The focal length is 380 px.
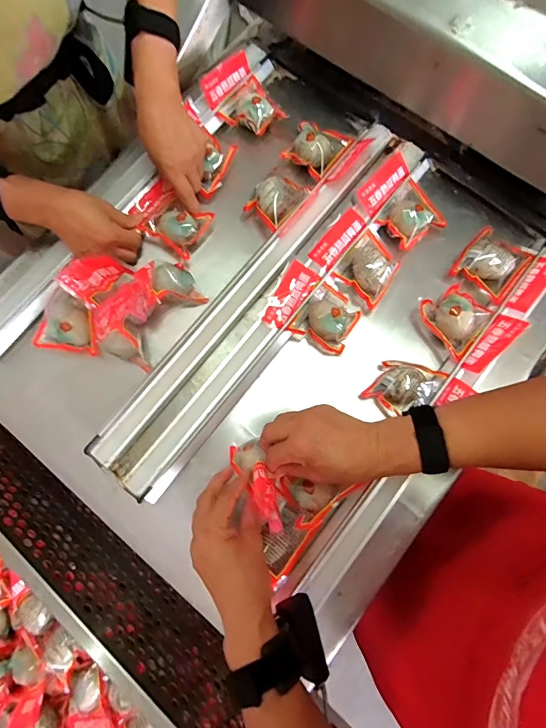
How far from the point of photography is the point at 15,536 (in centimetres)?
49.5

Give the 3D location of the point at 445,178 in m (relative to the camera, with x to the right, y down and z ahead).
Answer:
(0.252, -0.271, 0.551)

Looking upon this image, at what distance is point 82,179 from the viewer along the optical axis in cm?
56.5

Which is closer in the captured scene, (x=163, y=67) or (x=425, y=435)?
(x=425, y=435)

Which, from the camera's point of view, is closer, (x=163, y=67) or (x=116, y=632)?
(x=163, y=67)

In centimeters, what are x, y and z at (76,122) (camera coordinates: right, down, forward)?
(-27.1, -33.4, 52.1)

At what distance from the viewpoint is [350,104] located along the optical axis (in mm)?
577

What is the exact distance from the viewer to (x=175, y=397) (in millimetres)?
506

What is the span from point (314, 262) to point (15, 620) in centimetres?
62.8

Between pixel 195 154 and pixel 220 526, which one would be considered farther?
pixel 195 154

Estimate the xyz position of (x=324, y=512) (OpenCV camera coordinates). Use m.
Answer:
(0.060, 0.172, 0.437)

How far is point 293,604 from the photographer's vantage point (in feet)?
1.224

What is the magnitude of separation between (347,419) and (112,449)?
11.45 inches

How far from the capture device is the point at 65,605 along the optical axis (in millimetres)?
469

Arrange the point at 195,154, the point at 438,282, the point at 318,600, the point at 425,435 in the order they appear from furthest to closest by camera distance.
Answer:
the point at 438,282
the point at 195,154
the point at 318,600
the point at 425,435

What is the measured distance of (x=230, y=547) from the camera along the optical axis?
1.174 ft

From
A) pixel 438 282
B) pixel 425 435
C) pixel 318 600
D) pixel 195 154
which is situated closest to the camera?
pixel 425 435

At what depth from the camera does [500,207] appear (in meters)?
0.529

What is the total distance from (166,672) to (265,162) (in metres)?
0.747

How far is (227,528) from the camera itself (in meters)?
0.370

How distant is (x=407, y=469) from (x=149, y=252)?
17.95 inches

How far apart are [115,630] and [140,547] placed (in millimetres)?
128

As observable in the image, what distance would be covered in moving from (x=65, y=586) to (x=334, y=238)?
578mm
